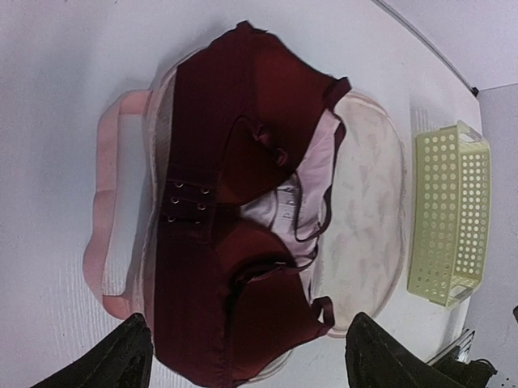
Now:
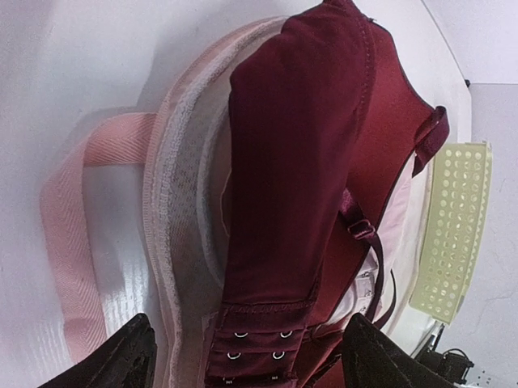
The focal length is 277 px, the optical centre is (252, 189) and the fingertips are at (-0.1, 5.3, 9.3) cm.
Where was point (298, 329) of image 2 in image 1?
[212, 188]
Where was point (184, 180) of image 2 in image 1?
[163, 116]
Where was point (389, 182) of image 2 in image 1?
[308, 131]
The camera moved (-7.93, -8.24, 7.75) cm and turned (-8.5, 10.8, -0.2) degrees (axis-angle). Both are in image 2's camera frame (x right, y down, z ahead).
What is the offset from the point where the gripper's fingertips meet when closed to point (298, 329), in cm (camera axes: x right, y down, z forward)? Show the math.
In image 1: (212, 188)
Lens distortion: significant, but it mostly cancels in the depth
Corrected for the turn = (212, 188) rotated by (8.5, -10.8, 0.2) degrees = (156, 145)
Disparity in y = 145 − 329 = -184 px
Pixels from centre = 145 − 189 = -44 px
Depth = (focal length × move down − pixels from centre × move ahead) / disparity = (277 × (-8.24) − (-44) × 7.75) / (-184) = (-2282.48 − (-341)) / (-184) = -1941.48 / (-184) = 10.6 cm
Right of the camera ≈ 1.9 cm
Down from the camera ≈ 5.9 cm
Offset = (right, down, depth) − fingertips = (1.9, 5.9, 10.6) − (-0.1, 5.3, 9.3) = (2.0, 0.6, 1.3) cm
Would the fingertips close on that exact spot? maybe
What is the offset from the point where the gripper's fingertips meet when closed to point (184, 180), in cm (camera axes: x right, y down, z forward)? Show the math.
In image 1: (163, 116)
Lens distortion: too large to triangulate
Depth by eye ≈ 9.8 cm
Right of the camera = (x − centre x) × depth / focal length = (184 − 252) × 9.8 / 277 = -2.4 cm
Down from the camera = (y − centre y) × depth / focal length = (180 − 189) × 9.8 / 277 = -0.3 cm
Offset = (right, down, depth) − fingertips = (-2.4, -0.3, 9.8) − (-0.1, 5.3, 9.3) = (-2.3, -5.6, 0.5) cm
Would the fingertips close on that exact spot? no
